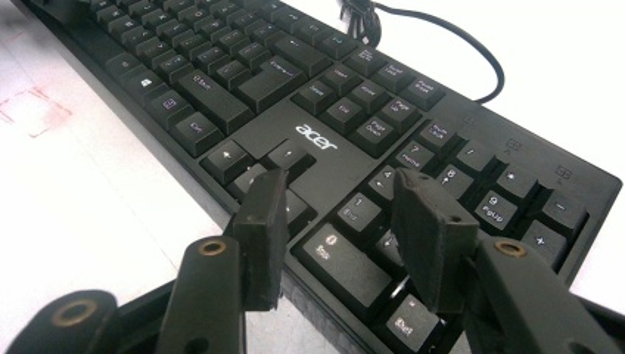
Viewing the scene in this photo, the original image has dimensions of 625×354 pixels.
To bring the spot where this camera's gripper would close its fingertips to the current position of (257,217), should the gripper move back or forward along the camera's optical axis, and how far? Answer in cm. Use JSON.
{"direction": "back", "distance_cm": 3.8}

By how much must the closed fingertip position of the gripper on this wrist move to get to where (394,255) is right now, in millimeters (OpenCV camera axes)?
(21, 22, 4)

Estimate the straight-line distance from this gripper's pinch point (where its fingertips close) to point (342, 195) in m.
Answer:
0.023

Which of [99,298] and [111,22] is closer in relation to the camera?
[99,298]

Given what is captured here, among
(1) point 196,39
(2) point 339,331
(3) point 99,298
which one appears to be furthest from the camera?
(1) point 196,39

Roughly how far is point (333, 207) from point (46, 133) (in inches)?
6.54

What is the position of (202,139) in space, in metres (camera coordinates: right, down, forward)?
(-0.051, -0.017, 0.148)

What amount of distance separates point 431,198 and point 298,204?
6.2 cm

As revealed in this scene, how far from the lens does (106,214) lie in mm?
147

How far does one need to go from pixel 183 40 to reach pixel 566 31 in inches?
11.05

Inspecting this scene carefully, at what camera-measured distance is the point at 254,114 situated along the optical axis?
0.162 metres

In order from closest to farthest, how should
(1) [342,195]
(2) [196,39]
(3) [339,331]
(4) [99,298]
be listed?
(4) [99,298] → (3) [339,331] → (1) [342,195] → (2) [196,39]

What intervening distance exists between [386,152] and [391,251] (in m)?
0.049

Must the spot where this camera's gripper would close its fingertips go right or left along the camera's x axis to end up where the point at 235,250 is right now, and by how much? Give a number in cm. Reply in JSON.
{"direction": "left", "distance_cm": 2.5}

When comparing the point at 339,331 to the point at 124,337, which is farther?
the point at 339,331

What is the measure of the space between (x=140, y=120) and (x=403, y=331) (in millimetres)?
154

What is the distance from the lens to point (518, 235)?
12.4 centimetres

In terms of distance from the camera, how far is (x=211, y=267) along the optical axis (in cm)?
6.3

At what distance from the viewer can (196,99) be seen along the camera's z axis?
16.4 cm

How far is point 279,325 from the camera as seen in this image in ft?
0.394

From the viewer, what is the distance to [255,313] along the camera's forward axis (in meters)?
0.123

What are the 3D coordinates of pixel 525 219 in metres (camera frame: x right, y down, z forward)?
(0.086, 0.017, 0.128)

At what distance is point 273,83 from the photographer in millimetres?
168

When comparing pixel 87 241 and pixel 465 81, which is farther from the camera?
pixel 465 81

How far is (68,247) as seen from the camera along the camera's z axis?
0.451 ft

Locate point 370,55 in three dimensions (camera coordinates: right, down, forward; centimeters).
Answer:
(3.3, -6.9, 18.1)

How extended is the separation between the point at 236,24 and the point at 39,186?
140 millimetres
